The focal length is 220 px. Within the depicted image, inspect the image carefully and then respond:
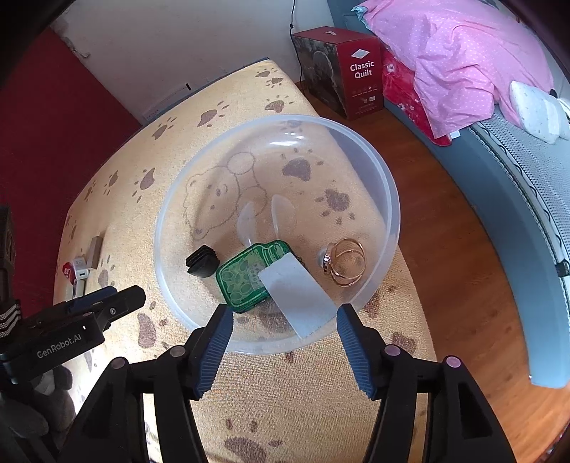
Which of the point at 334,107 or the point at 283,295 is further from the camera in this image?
the point at 334,107

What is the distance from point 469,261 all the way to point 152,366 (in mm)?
1042

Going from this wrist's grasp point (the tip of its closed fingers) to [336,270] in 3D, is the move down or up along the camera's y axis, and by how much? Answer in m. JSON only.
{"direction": "up", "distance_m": 0.023}

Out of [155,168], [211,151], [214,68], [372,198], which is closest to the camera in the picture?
[372,198]

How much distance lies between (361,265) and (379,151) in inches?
42.35

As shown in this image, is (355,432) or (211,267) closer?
(355,432)

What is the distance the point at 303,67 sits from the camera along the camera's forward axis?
1066mm

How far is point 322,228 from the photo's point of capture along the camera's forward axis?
186mm

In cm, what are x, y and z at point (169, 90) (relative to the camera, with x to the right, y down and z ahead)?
(-80.9, -110.5, 105.1)

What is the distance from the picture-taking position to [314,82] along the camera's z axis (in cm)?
111.6

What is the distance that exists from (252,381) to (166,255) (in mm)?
167

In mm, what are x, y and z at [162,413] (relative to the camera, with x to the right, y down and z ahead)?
(-37, 48, 44)

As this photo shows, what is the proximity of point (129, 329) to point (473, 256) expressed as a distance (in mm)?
1120

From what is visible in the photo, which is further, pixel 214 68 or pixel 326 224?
pixel 214 68

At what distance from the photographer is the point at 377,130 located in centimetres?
103.3

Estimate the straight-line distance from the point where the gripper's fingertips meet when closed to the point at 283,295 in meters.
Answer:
0.014

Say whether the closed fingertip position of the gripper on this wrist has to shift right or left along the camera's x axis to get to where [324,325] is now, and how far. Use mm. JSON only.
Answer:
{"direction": "right", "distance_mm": 22}

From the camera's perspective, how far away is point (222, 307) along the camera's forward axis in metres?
0.108

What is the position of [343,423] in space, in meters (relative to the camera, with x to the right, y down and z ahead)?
(0.046, 0.136, 0.130)

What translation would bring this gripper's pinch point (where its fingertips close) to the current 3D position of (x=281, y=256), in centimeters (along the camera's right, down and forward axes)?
(-0.4, -3.2, 3.5)

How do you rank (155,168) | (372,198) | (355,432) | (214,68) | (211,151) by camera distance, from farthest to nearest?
1. (214,68)
2. (155,168)
3. (211,151)
4. (372,198)
5. (355,432)

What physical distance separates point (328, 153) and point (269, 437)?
277mm

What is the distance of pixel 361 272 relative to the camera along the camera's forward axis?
14.9 cm

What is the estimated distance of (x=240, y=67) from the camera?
42.48 inches

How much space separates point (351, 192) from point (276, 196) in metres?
0.072

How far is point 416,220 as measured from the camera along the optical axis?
2.706ft

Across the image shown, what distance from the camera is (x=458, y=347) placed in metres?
0.609
